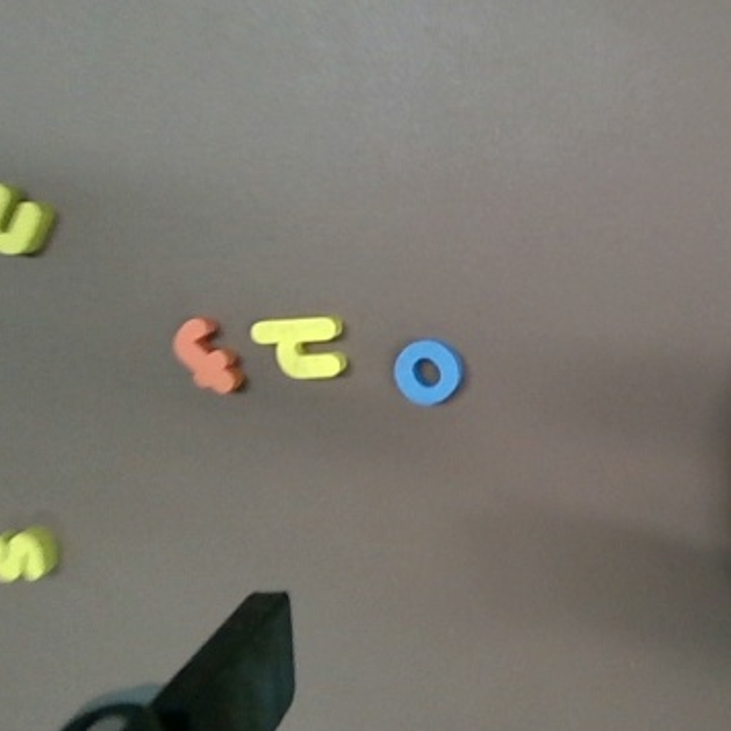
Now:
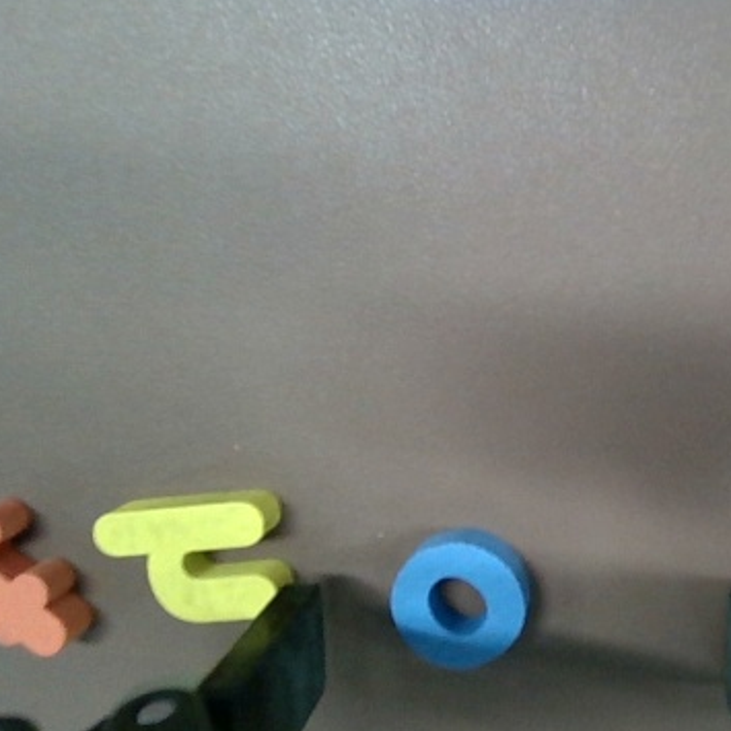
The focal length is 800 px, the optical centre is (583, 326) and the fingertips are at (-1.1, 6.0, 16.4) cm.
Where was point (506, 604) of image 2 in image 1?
[449, 372]
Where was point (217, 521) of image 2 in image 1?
[312, 327]
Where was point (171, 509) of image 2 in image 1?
[291, 320]
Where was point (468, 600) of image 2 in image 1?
[431, 371]
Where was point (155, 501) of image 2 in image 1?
[282, 316]
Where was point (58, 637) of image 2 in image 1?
[230, 384]
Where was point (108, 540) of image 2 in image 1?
[258, 335]
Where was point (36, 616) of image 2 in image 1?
[219, 373]
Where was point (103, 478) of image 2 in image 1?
[256, 304]
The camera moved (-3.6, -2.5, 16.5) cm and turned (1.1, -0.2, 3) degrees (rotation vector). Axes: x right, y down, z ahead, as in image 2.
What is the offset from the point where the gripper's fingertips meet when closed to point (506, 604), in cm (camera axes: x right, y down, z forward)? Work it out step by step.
In image 1: (449, 372)
Lens distortion: small
With the camera's turn undone = (449, 372) rotated by (-1.1, 0.2, -3) degrees = (455, 394)
Shift in y = 394 − 604 = -210 px
Pixels from centre = 394 − 326 = 68 px
Depth = (focal length × move down − pixels from centre × move ahead) / shift = (800 × (-2.5) − 68 × 16.5) / (-210) = (-2000 − 1122) / (-210) = -3122 / (-210) = 14.9 cm
Right of the camera = (x − centre x) × depth / focal length = (506 − 583) × 14.9 / 800 = -1.4 cm
Down from the camera = (y − centre y) × depth / focal length = (604 − 326) × 14.9 / 800 = 5.2 cm
Offset = (right, down, depth) − fingertips = (-1.4, 5.2, 14.9) − (-1.1, 6.0, 16.4) = (-0.3, -0.8, -1.5) cm
Between the fingers? yes
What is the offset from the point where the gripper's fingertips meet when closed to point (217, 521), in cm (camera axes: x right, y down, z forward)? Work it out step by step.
In image 1: (312, 327)
Lens distortion: small
With the camera's turn undone = (312, 327) rotated by (-1.1, 0.2, -3) degrees = (316, 356)
Shift in y = 356 − 521 = -165 px
Pixels from centre = 356 − 326 = 30 px
Depth = (focal length × move down − pixels from centre × move ahead) / shift = (800 × (-2.5) − 30 × 16.5) / (-165) = (-2000 − 495) / (-165) = -2495 / (-165) = 15.1 cm
Right of the camera = (x − centre x) × depth / focal length = (217 − 583) × 15.1 / 800 = -6.9 cm
Down from the camera = (y − centre y) × depth / focal length = (521 − 326) × 15.1 / 800 = 3.7 cm
Offset = (right, down, depth) − fingertips = (-6.9, 3.7, 15.1) − (-1.1, 6.0, 16.4) = (-5.8, -2.3, -1.3) cm
Between the fingers? no
